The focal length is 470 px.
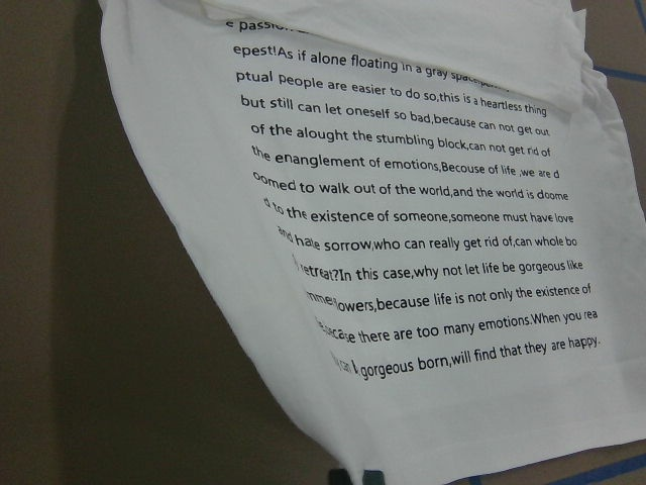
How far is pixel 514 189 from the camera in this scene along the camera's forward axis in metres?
0.43

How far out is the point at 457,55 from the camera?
44.3 centimetres

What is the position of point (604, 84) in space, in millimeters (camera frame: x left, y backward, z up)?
(-309, -514, 177)

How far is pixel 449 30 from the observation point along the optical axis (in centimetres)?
45.0

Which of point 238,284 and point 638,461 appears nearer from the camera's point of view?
point 238,284

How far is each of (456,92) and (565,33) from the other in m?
0.20

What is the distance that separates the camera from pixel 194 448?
10.75 inches

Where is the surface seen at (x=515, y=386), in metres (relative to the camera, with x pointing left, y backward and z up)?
(-0.150, -0.368, -0.111)

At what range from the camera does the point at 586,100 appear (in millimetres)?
502

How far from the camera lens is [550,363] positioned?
388 millimetres

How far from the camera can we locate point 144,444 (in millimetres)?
264

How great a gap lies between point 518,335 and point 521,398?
4.9 centimetres

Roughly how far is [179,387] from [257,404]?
49mm

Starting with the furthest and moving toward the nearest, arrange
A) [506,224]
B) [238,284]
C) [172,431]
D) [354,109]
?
[506,224], [354,109], [172,431], [238,284]

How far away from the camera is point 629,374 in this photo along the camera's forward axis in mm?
417

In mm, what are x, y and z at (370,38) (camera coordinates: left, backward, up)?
(-41, -407, 179)

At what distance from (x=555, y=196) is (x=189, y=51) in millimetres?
347

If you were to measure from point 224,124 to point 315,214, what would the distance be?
0.291 feet

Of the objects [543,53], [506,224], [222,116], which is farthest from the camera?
[543,53]

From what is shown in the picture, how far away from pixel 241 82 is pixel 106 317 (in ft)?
0.63

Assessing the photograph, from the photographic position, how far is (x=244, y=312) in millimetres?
232

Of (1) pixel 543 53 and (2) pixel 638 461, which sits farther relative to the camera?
(1) pixel 543 53

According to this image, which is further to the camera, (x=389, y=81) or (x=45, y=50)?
(x=389, y=81)
